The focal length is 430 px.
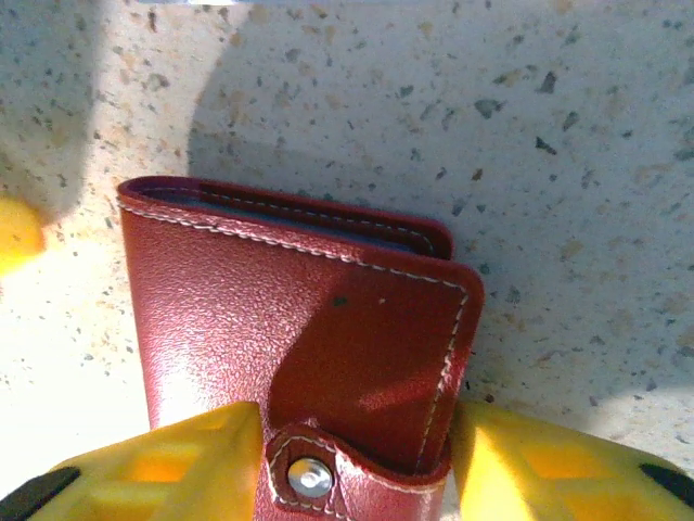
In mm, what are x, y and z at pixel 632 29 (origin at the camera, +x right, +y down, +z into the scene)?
(43, -36, 64)

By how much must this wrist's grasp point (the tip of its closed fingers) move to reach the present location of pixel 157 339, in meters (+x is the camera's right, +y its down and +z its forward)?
(-0.044, -0.018, 0.001)

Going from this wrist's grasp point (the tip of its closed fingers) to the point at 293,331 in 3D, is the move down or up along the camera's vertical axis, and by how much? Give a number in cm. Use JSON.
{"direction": "up", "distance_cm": 2.2}

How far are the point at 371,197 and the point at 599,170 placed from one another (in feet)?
0.13

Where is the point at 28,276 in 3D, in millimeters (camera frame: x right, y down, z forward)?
(-103, 4, 135)

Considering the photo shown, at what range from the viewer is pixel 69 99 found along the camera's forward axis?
4.08 inches

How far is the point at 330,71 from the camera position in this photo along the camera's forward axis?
0.08 meters

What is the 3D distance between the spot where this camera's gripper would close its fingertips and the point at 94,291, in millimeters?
88

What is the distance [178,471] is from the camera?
71 millimetres

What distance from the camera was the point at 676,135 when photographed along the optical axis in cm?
6.6

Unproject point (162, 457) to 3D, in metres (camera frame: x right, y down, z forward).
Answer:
(-0.031, 0.032, 0.071)

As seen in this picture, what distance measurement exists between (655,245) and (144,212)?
0.310 feet

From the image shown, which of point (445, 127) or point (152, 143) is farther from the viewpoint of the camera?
point (152, 143)

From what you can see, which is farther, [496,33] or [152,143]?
[152,143]

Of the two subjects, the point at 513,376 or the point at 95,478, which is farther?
the point at 513,376

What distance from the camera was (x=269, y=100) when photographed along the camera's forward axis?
87 mm

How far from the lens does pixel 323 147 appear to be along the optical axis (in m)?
0.09

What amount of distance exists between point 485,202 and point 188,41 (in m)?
0.07

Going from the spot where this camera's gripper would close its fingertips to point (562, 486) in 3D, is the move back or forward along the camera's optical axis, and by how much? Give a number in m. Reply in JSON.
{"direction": "back", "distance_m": 0.035}

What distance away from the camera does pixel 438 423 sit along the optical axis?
0.08 m

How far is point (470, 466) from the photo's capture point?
0.08 m

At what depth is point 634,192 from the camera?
0.07 m

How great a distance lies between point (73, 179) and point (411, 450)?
0.11m

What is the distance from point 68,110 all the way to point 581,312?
0.415 ft

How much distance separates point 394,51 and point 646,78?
0.133 feet
